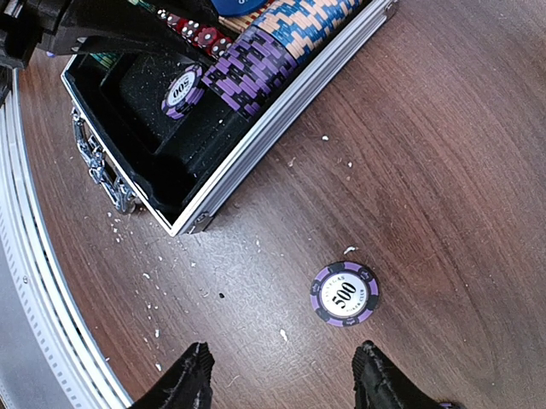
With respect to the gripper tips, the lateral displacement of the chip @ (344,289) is thirty-six millimetres right.
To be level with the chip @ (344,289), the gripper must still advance sixty-three millimetres.
